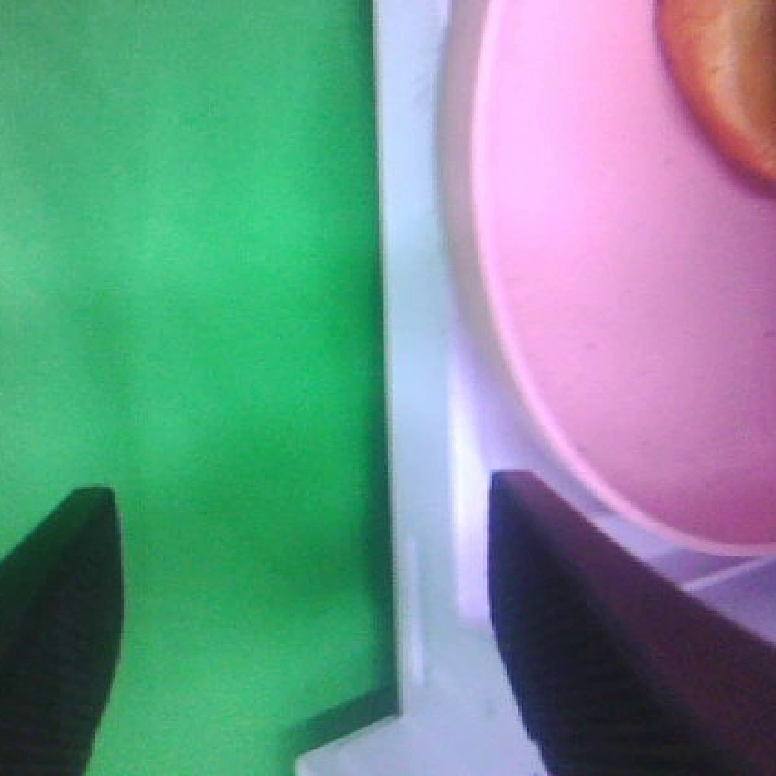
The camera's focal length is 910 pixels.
How far up or down in the gripper frame must the TCP shift to be aligned with the burger at pixel x=753, y=43? Report lengths in cm.
up by 5.2 cm

Must the jaws be moved left so they line up with the sill at pixel x=414, y=354?
no

Where does the burger at pixel x=753, y=43 sit, left or right, with respect to the gripper?
right

Lateral offset, tool tip to the pink plate at pixel x=625, y=299? Report lengths in cm.
right by 8.4 cm

